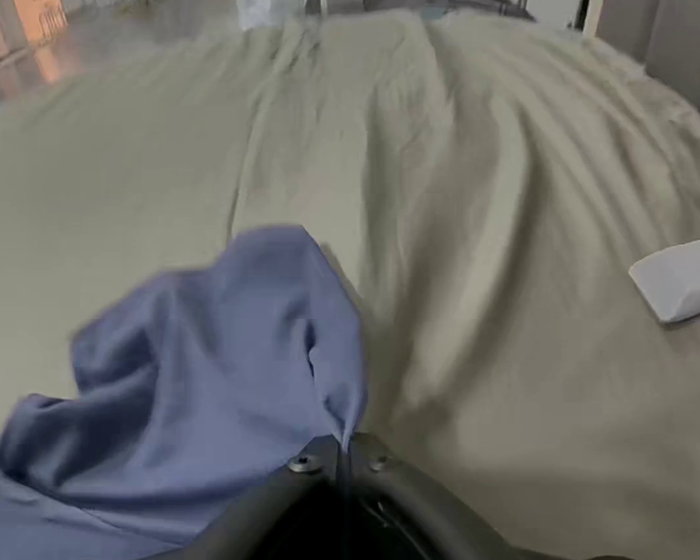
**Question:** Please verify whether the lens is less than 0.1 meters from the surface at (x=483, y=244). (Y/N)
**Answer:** N

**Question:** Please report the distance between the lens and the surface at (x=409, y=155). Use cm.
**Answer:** 26 centimeters

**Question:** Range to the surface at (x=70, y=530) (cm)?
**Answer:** 11 centimeters

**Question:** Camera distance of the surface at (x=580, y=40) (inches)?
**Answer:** 18 inches

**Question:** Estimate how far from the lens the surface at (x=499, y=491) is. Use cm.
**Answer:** 13 centimeters

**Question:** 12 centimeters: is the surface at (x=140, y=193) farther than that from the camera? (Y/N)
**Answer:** Y

